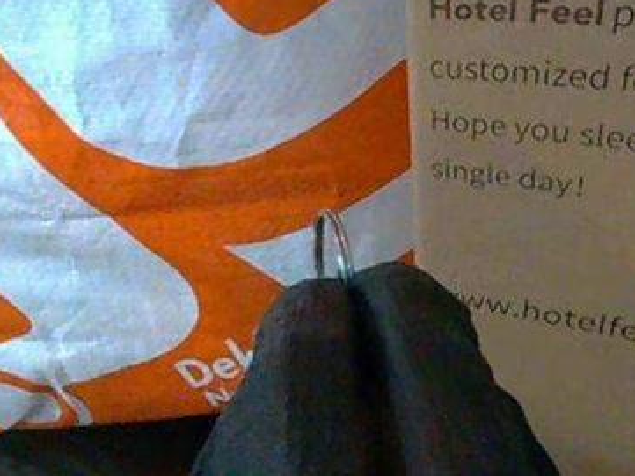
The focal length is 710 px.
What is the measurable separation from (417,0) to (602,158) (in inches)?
2.09

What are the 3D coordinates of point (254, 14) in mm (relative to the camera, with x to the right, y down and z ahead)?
(-17, -61, 193)

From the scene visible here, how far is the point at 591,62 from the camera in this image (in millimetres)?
144

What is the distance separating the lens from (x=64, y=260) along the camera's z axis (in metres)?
0.251

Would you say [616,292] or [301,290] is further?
[616,292]

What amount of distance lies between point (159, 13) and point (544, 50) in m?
0.103

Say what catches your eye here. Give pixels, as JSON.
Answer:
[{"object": "thin metal key ring", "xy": [343, 252]}]

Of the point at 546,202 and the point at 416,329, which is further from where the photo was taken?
the point at 546,202

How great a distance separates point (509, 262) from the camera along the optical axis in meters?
0.187

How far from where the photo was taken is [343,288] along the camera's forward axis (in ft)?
0.301

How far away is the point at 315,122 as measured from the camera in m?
0.214

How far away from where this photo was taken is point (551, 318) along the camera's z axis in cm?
19.3

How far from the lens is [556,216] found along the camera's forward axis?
0.172 m

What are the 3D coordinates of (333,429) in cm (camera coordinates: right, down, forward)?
(0.1, 1.7, 6.3)

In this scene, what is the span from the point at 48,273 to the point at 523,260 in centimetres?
16.8

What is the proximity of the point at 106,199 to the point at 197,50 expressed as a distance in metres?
0.064

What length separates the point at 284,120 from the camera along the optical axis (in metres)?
0.212

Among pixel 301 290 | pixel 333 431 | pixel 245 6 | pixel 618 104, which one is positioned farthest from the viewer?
pixel 245 6
